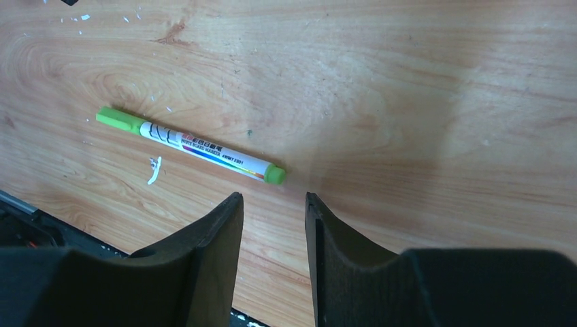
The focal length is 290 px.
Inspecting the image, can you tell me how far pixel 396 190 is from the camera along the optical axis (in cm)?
13.1

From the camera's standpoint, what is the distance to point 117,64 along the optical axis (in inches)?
7.26

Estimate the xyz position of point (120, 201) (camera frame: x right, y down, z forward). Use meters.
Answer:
(-0.143, 0.035, 0.252)

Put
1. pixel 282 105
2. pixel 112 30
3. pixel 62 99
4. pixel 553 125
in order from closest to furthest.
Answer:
pixel 553 125 → pixel 282 105 → pixel 112 30 → pixel 62 99

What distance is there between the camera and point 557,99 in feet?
0.307

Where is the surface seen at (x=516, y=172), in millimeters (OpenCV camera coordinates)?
(85, 4, 107)

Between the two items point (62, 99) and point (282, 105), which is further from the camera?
point (62, 99)

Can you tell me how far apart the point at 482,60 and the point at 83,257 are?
0.394ft

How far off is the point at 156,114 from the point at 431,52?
15.7 centimetres

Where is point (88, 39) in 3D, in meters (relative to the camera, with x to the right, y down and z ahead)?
(-0.128, -0.079, 0.188)

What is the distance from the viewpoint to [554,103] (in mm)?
94

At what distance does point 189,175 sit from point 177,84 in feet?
0.196

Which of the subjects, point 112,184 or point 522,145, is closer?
point 522,145

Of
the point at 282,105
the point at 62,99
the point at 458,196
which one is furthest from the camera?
the point at 62,99

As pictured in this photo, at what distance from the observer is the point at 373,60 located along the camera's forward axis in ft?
0.375

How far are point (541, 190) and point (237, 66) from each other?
13.6 cm

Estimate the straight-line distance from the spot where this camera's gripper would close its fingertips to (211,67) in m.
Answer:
0.076

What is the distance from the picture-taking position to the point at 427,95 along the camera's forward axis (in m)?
0.110

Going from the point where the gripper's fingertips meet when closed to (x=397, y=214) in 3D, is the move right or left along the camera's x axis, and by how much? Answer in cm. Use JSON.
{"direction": "right", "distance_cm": 5.8}

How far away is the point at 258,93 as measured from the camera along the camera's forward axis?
14.4cm

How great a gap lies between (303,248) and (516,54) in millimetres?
134

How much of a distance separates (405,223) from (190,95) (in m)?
0.132

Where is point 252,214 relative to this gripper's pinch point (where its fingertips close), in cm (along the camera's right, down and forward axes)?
(-1.5, 1.4, 3.2)

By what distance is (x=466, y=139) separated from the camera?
0.110m

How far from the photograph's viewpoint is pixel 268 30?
12.9 centimetres

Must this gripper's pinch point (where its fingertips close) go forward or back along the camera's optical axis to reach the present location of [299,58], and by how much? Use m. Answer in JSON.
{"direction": "back", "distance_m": 0.021}

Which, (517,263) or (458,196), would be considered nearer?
(517,263)
